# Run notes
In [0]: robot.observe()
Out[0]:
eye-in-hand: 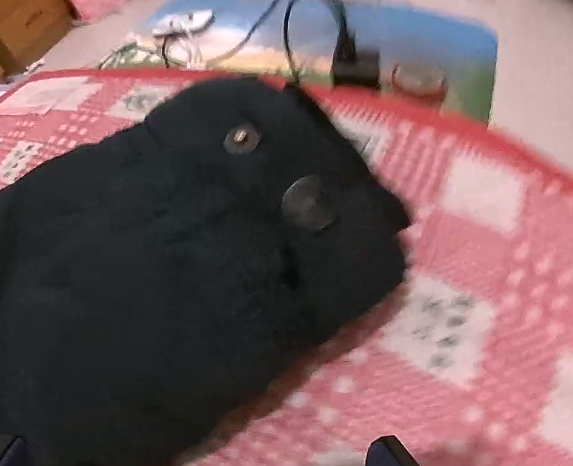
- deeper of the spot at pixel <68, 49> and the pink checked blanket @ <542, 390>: The spot at pixel <68, 49>.
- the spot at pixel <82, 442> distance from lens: 4.2 inches.
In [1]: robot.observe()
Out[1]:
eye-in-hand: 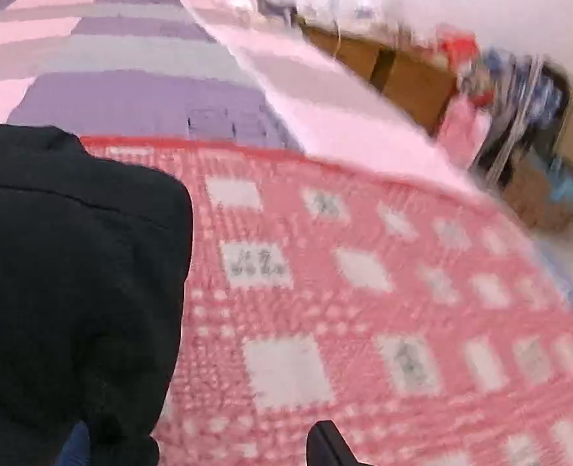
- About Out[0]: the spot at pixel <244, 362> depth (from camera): 4.9 inches.
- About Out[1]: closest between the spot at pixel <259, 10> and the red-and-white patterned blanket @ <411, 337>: The red-and-white patterned blanket @ <411, 337>.
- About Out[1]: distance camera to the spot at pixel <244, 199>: 11.8 inches.
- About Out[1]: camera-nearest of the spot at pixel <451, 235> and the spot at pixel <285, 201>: The spot at pixel <285, 201>.
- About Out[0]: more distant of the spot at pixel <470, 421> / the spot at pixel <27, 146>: The spot at pixel <27, 146>.
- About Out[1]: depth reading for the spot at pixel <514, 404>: 8.9 inches.
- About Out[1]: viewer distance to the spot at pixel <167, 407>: 6.0 inches.
